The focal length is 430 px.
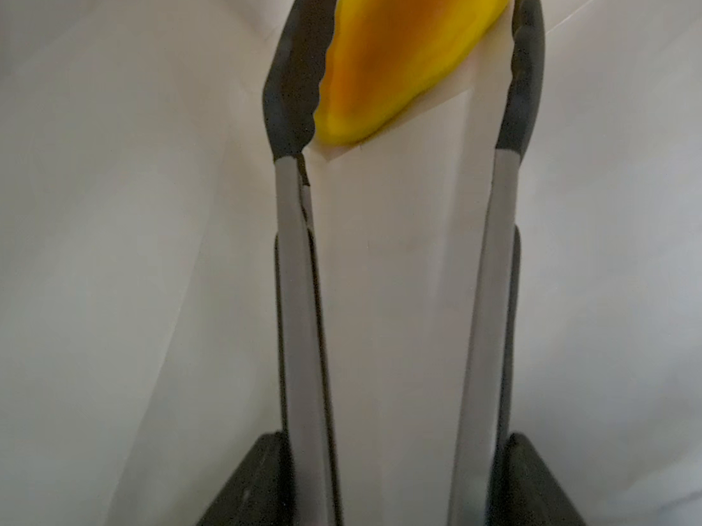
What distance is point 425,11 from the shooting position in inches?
7.75

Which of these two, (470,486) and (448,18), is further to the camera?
(448,18)

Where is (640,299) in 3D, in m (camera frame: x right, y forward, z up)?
(0.125, 0.176, -0.015)

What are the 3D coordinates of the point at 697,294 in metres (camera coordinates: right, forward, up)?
(0.141, 0.163, -0.012)

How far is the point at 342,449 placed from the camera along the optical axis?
0.835ft

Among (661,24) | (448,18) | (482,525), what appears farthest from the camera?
(448,18)

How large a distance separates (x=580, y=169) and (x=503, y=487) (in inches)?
6.19

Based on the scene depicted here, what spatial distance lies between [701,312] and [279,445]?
0.568 feet

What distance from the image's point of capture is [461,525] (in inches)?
2.90

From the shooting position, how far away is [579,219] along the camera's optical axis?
0.189 m

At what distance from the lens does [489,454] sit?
81 millimetres

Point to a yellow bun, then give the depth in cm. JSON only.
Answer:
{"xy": [416, 33], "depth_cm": 20.2}

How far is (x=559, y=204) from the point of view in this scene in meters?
0.194

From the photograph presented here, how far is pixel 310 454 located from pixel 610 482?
0.560ft

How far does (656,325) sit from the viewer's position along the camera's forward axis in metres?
0.173

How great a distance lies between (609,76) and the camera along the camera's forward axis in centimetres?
17.5

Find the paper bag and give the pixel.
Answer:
[35,245]

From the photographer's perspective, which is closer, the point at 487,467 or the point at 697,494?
the point at 487,467
